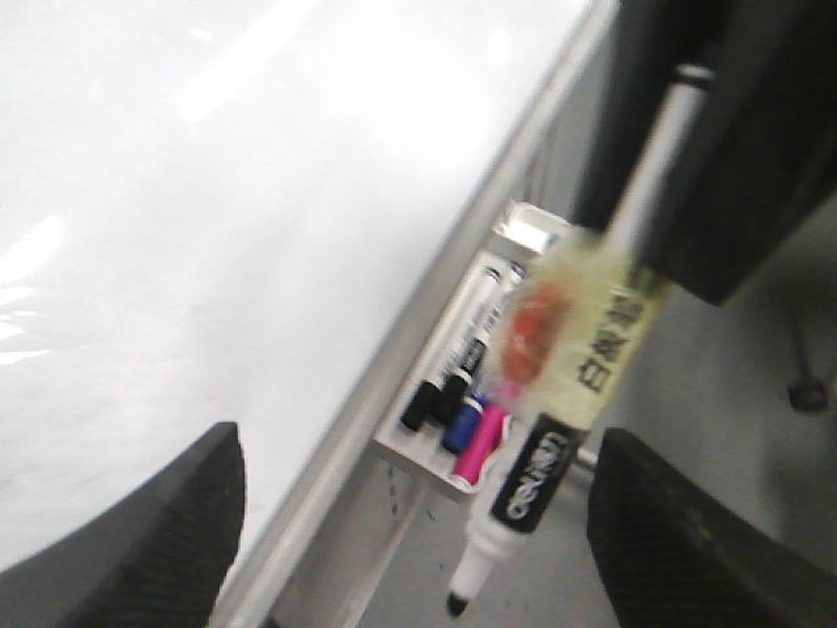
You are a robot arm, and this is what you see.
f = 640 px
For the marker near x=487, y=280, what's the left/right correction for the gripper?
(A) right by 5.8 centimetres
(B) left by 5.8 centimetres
A

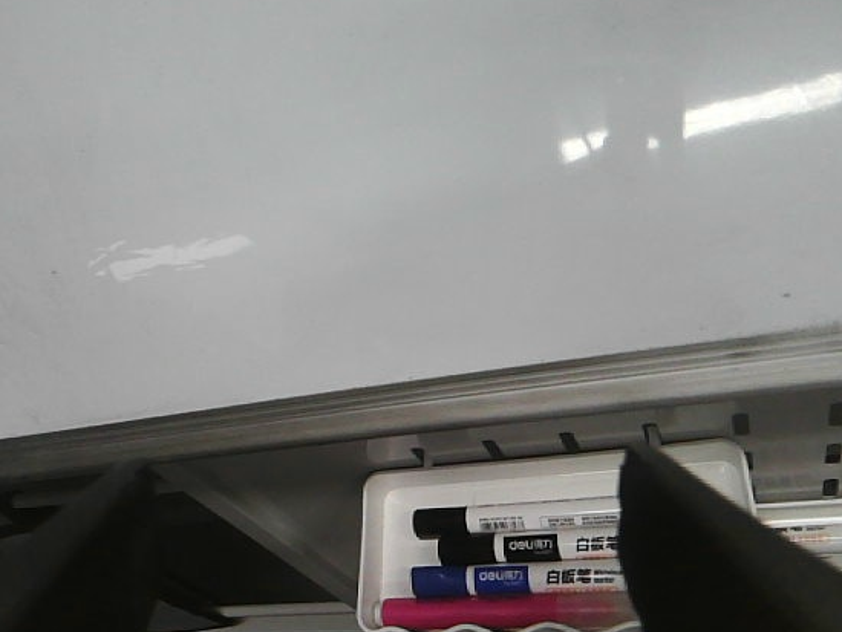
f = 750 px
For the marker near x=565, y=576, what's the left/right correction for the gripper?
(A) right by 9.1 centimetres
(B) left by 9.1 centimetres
A

